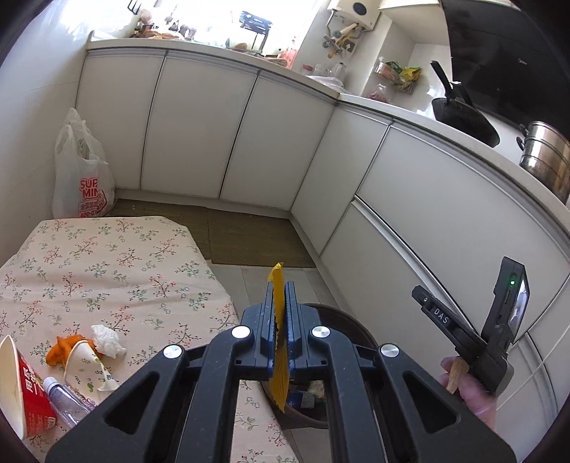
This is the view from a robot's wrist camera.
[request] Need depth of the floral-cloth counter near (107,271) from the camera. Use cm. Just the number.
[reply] 32.8
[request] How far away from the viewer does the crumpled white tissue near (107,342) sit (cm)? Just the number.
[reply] 20.8
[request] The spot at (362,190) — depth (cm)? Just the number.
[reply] 75.0
